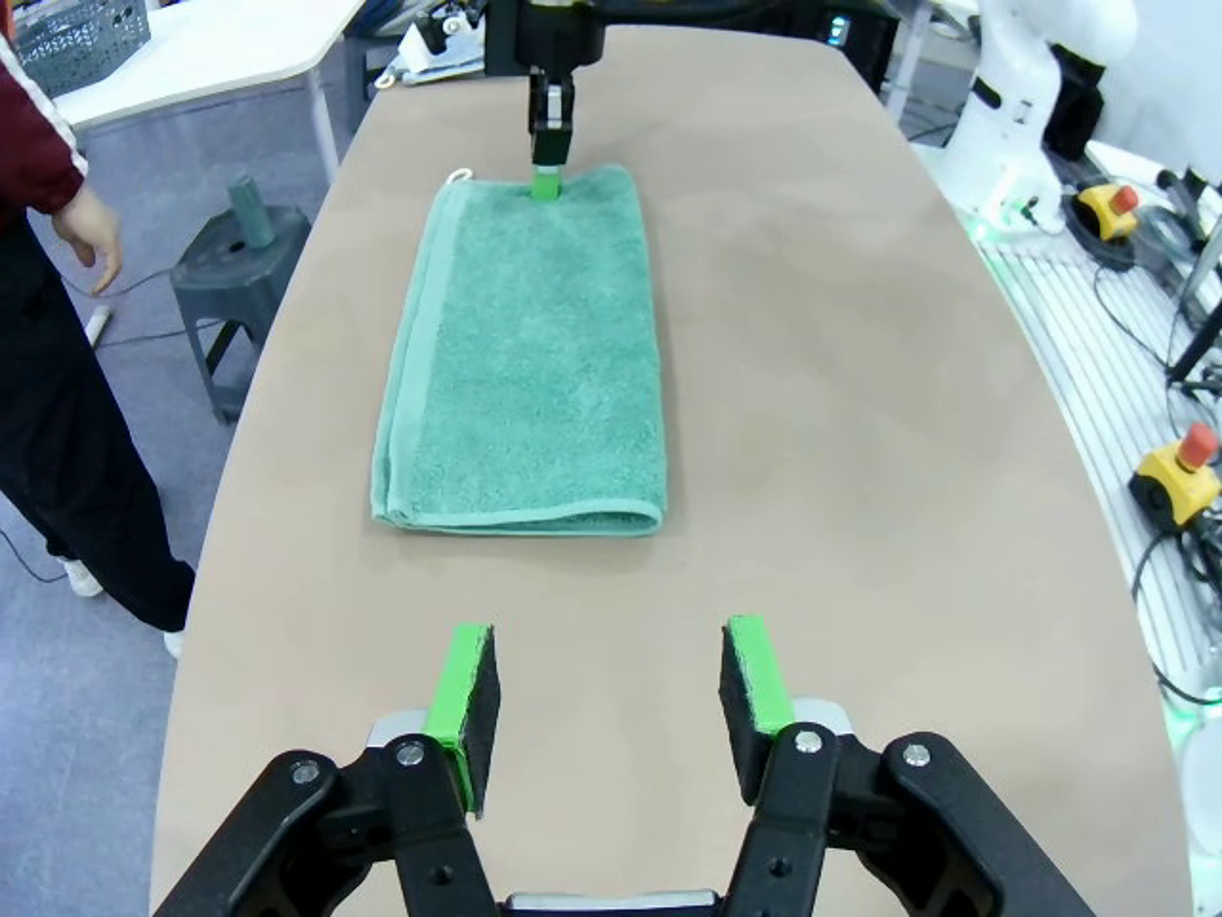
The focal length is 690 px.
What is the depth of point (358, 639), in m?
0.34
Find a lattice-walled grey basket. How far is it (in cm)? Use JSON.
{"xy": [86, 29], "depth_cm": 74.7}
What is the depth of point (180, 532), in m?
1.35
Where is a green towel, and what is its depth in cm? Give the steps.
Position in the image: (527, 354)
Endpoints: (394, 352), (655, 352)
Apparent size = 655 - 394 = 261 px
Real size: about 17.7 cm
Depth = focal length * real size / apparent size = 690 * 17.7 / 261 = 46.8 cm
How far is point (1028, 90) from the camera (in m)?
0.65
